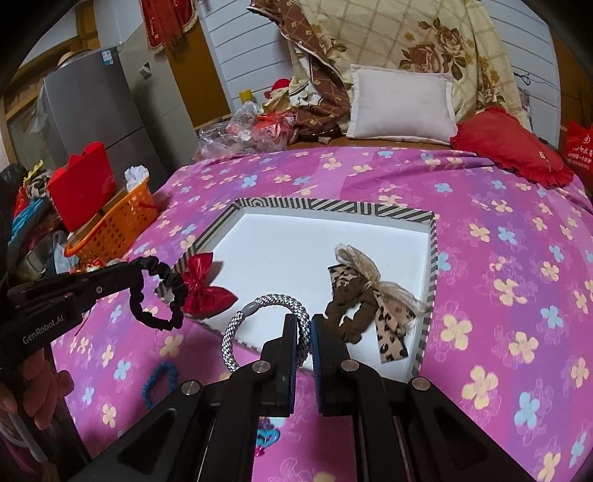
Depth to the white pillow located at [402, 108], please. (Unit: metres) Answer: 0.599
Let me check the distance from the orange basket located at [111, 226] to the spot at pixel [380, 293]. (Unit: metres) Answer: 0.610
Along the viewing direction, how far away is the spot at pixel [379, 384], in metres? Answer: 0.061
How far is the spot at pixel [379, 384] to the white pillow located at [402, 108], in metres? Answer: 0.858
